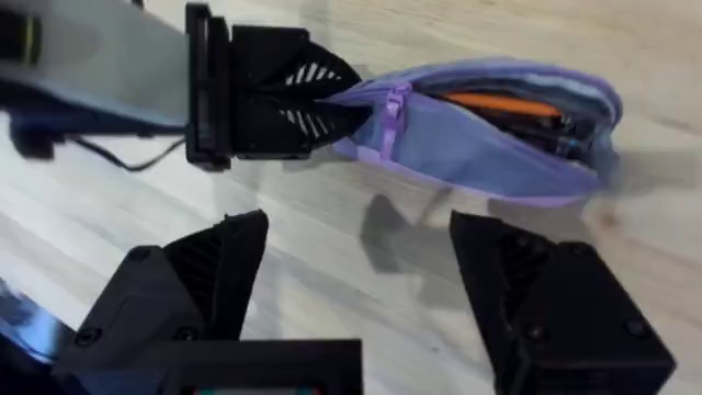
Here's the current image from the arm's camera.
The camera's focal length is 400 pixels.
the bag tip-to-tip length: 19.8 cm.
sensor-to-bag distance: 28.7 cm.
